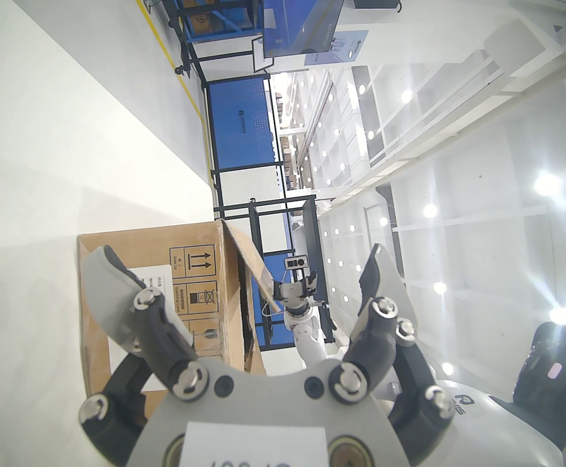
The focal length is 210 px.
distance from camera to the spot at pixel (407, 47) = 2.95 m
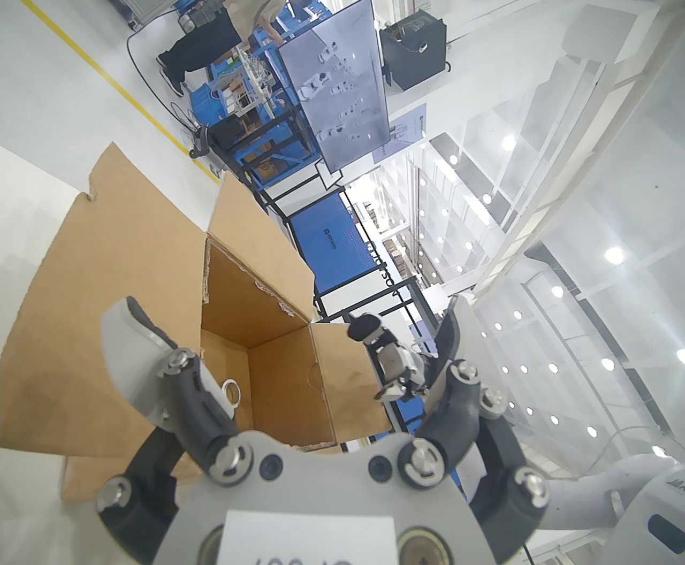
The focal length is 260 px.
distance from camera to the spot at pixel (208, 239) = 0.30 m
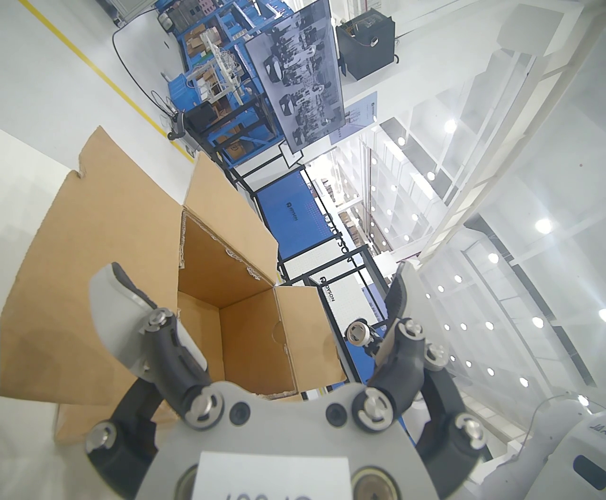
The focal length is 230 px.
distance from camera to the spot at pixel (216, 111) = 2.45 m
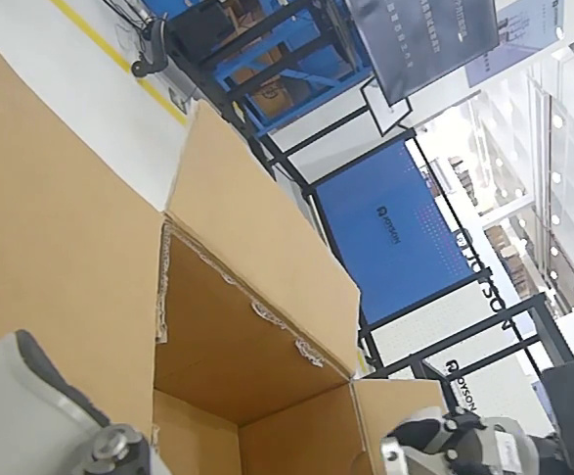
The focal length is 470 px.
distance from camera to the spot at pixel (540, 307) = 1.03 m
